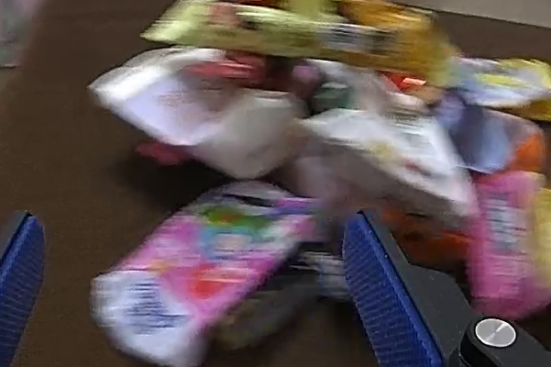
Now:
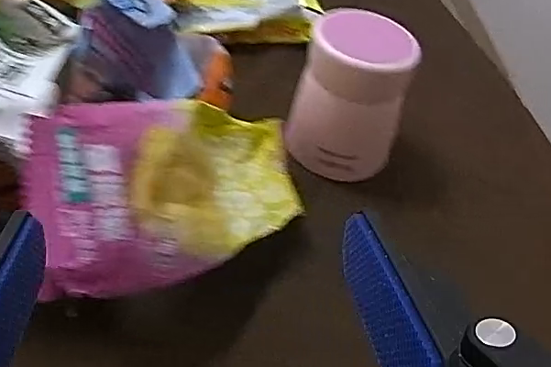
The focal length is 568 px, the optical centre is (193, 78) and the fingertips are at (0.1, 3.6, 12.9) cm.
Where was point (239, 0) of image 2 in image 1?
[505, 79]
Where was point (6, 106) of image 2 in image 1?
[443, 174]
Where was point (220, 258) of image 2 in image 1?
out of view
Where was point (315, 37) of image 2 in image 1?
out of view
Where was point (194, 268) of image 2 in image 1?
[544, 301]
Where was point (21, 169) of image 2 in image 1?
[457, 223]
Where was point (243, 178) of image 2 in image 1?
out of view
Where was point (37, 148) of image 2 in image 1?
[475, 208]
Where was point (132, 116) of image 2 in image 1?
[523, 185]
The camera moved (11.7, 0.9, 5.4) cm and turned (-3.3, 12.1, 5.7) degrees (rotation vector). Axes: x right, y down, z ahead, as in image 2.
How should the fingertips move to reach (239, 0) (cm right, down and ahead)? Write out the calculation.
In image 1: (505, 79)
Lens distortion: too large to triangulate
Depth: about 36.4 cm
Right of the camera = (x - centre x) * depth / focal length = (239 - 193) * 36.4 / 568 = 2.9 cm
Down from the camera = (y - centre y) * depth / focal length = (0 - 78) * 36.4 / 568 = -5.0 cm
From the fingertips = (right, down, depth) - fingertips = (2.9, -5.0, 36.4) - (0.1, 3.6, 12.9) = (2.8, -8.6, 23.5) cm
Between the fingers? no
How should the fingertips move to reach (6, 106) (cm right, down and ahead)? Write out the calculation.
In image 1: (443, 174)
Lens distortion: too large to triangulate
Depth: about 17.5 cm
Right of the camera: about -6.0 cm
Down from the camera: about 0.9 cm
From the fingertips = (right, down, depth) - fingertips = (-6.0, 0.9, 17.5) - (0.1, 3.6, 12.9) = (-6.1, -2.7, 4.6) cm
Between the fingers? no
